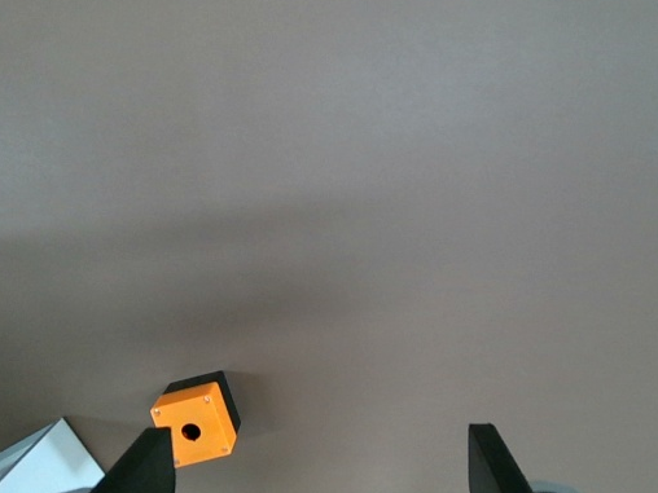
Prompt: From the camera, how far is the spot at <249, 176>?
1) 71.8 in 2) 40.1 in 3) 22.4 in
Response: 3

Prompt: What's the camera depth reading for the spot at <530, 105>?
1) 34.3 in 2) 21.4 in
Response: 2

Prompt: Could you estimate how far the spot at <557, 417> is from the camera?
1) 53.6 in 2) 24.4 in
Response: 2

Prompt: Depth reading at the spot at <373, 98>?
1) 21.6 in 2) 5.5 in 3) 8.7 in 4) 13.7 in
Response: 1

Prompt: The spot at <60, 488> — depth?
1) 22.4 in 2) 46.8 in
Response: 1

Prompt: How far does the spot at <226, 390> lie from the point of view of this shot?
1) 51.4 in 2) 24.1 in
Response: 2

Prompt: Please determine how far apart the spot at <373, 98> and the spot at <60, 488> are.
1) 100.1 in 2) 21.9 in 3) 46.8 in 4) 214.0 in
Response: 2

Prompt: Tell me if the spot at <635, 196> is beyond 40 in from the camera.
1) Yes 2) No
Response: 2

